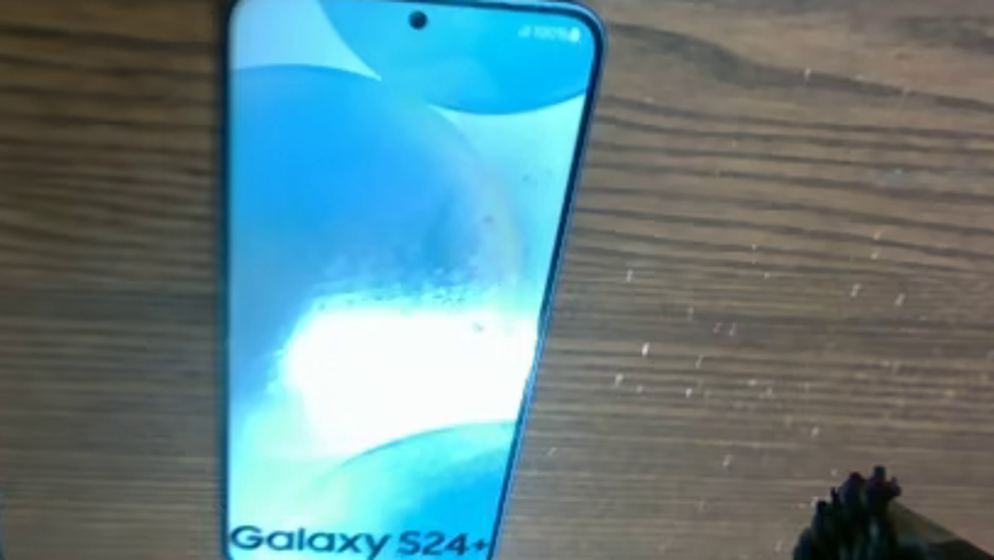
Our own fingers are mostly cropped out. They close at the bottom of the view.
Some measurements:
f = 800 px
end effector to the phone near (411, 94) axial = 9 centimeters.
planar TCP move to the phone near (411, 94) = 1 centimeter to the right; 3 centimeters up.
